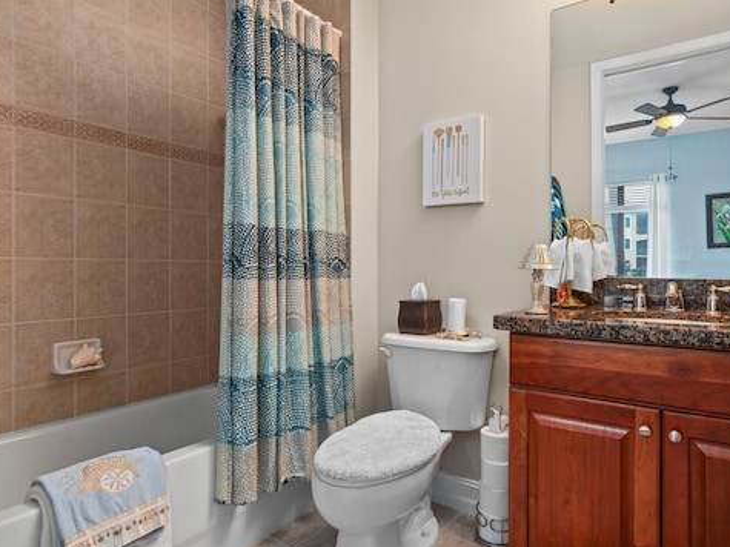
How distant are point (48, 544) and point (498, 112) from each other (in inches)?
79.9

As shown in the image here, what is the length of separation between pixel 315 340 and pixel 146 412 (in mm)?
854

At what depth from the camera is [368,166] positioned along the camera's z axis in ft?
7.58

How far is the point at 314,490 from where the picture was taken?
5.03 feet

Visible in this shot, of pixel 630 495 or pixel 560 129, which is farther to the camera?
pixel 560 129

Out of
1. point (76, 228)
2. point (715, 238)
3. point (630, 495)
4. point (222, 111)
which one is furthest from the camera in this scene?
point (222, 111)

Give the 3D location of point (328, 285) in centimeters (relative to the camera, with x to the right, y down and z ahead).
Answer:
(-15, 5, 205)

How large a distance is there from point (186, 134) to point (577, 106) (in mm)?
1865

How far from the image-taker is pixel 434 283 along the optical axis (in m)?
2.17

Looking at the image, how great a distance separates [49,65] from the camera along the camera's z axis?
202 centimetres

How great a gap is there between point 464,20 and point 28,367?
2.29 m

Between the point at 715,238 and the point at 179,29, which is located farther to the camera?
the point at 179,29

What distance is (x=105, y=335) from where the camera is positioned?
221 cm

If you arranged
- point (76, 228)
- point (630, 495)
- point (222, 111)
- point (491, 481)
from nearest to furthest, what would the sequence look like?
point (630, 495) < point (491, 481) < point (76, 228) < point (222, 111)

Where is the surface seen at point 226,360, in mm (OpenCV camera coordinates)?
(-475, 302, 1720)

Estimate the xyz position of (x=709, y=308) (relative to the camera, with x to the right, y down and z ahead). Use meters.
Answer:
(1.13, 0.11, 1.47)

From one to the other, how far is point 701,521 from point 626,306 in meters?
0.75

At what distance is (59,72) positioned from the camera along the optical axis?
6.74 ft

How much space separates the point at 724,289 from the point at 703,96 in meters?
0.66

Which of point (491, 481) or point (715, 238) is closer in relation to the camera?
point (715, 238)

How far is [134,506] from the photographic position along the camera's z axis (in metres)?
1.40

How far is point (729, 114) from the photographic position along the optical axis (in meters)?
1.47

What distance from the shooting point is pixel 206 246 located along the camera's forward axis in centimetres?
260
